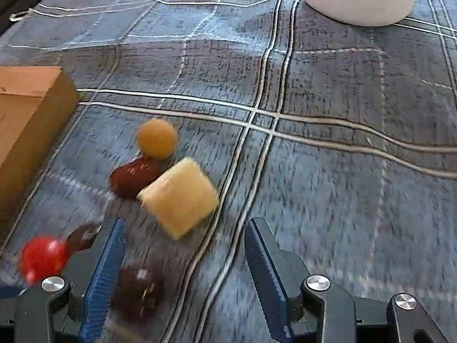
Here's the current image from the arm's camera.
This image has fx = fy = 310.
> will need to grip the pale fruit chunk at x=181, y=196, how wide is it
The real-world width of the pale fruit chunk at x=181, y=196 is close to 3.2 centimeters.
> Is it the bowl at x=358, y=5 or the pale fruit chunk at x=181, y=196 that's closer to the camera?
Of the bowl at x=358, y=5 and the pale fruit chunk at x=181, y=196, the shallower in depth is the pale fruit chunk.
